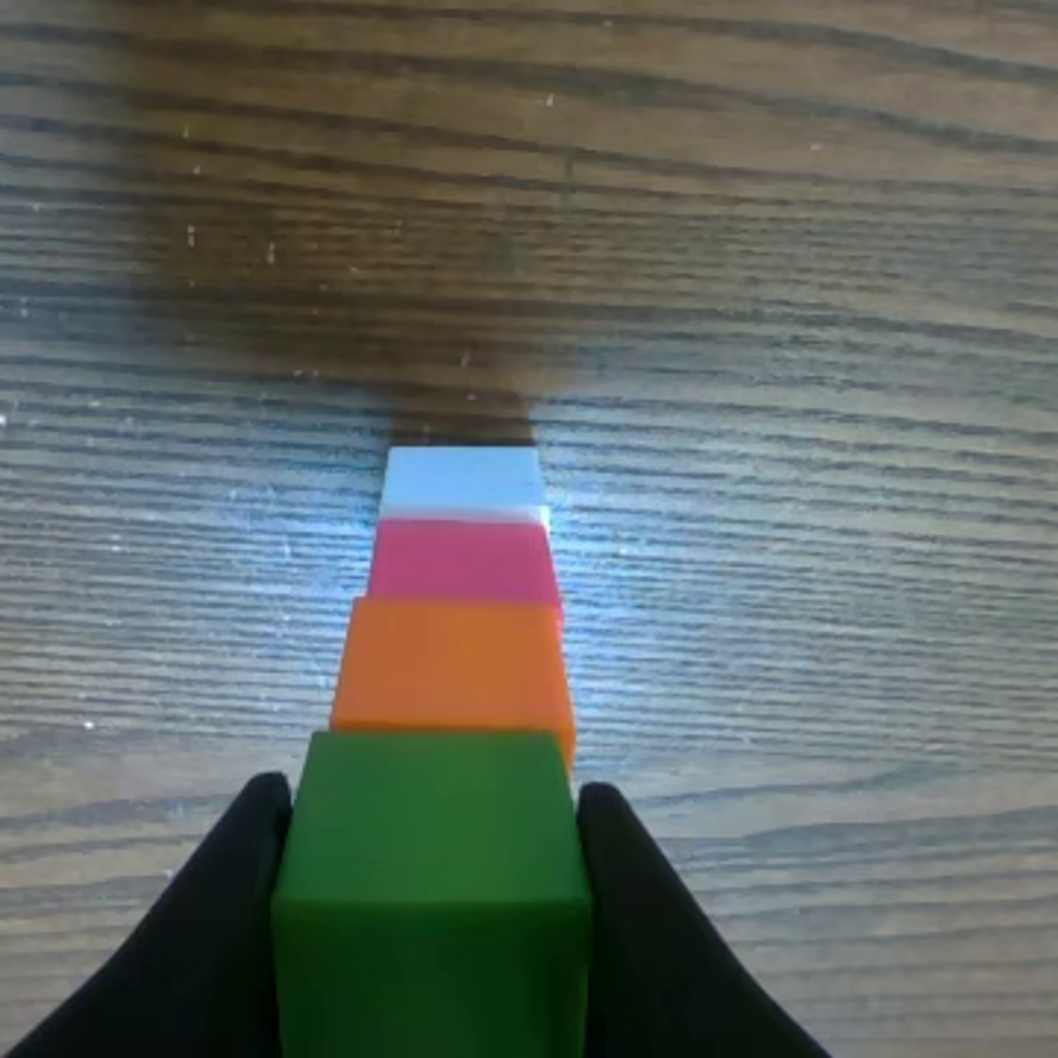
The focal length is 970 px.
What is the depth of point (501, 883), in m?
0.079
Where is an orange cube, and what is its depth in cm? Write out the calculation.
Position in the image: (451, 662)
Edge pixels: (346, 650), (569, 689)
Apparent size = √((569 - 346)² + (689 - 650)²) = 226 px
True size ≈ 2.6 cm
Distance from the camera = focal length · true size / apparent size = 970 · 2.6 / 226 = 11.2 cm
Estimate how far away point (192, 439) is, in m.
0.169
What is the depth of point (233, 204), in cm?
15.2
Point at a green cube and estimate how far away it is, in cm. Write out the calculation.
Position in the image: (430, 900)
Edge pixels: (274, 894), (589, 894)
Apparent size = 589 - 274 = 315 px
True size ≈ 2.6 cm
Distance from the camera = focal length · true size / apparent size = 970 · 2.6 / 315 = 8.0 cm
